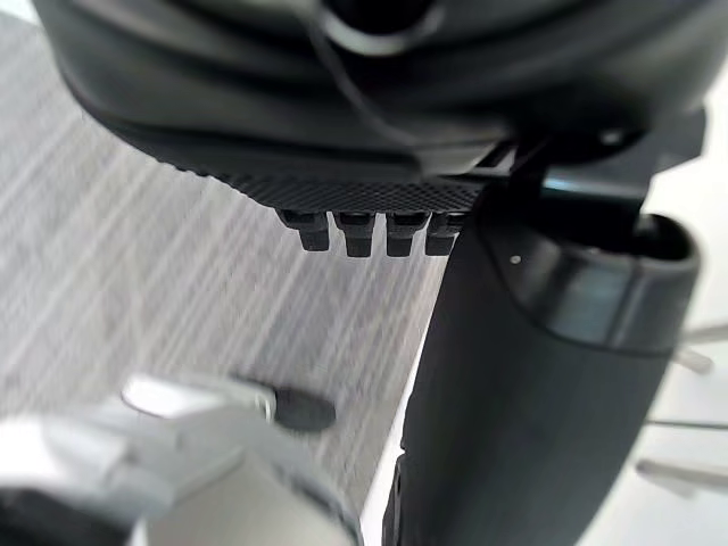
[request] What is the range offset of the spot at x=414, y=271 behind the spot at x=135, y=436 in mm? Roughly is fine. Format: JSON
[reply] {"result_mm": 579}
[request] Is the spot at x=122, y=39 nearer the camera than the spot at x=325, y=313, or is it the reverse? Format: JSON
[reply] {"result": "spot at x=122, y=39"}
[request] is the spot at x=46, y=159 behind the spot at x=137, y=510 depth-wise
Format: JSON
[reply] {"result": true}
